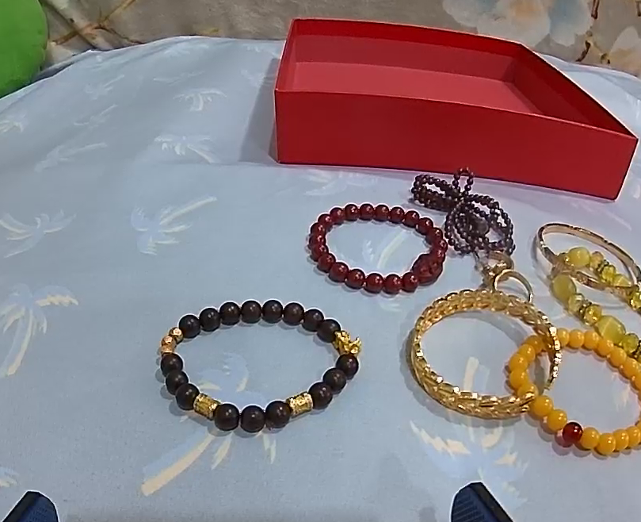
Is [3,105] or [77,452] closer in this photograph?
[77,452]

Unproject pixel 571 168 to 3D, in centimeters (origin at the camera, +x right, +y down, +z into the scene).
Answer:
(16.4, -6.6, 28.6)

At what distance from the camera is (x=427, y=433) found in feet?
0.48

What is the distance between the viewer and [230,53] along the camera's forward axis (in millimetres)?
485

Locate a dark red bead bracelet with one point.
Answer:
(377, 248)

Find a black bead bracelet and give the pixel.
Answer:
(260, 366)

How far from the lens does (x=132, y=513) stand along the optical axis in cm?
11.7

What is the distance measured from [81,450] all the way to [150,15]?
0.61m

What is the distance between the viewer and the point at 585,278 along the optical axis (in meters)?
0.21

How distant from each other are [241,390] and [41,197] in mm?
191

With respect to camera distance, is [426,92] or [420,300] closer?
[420,300]

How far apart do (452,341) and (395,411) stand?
0.137 feet

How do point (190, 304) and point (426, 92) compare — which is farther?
point (426, 92)

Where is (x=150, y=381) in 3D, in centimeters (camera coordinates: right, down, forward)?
(-5.8, 4.1, 15.7)

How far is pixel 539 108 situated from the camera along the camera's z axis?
42.4 cm

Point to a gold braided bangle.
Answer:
[480,354]

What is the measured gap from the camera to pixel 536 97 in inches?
16.84

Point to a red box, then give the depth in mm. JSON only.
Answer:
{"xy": [440, 132], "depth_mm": 278}

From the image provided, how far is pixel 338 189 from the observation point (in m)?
0.26

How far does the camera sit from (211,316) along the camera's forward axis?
0.581 ft

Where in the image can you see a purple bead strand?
(468, 213)

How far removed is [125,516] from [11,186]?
0.24 m
